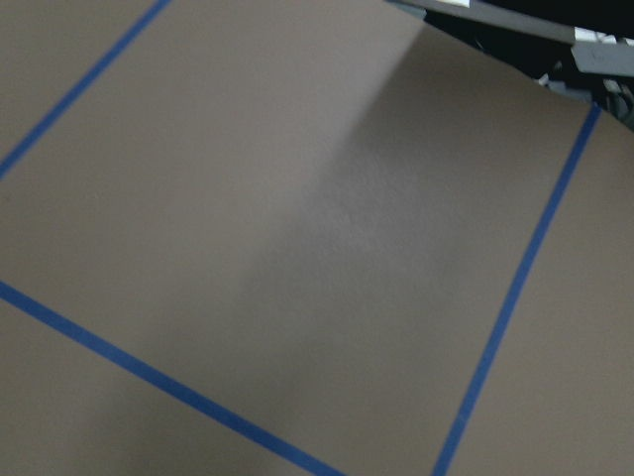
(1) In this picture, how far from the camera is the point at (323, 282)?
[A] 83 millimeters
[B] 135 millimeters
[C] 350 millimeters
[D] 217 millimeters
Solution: [C] 350 millimeters
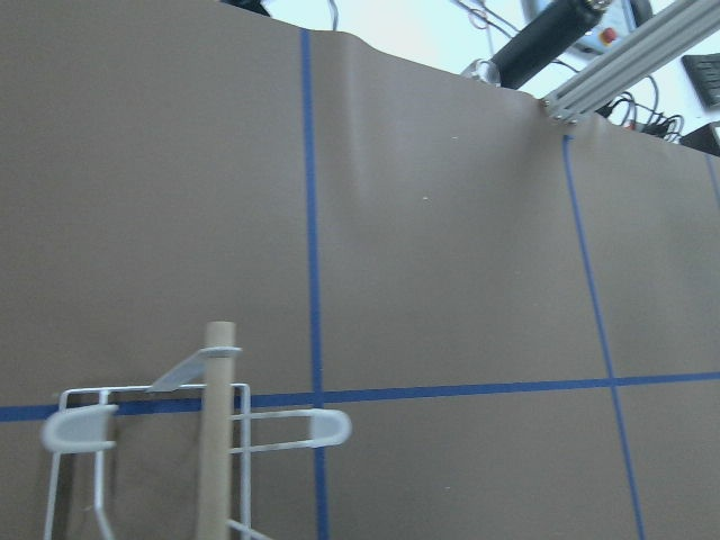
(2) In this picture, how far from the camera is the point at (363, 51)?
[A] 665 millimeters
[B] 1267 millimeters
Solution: [A] 665 millimeters
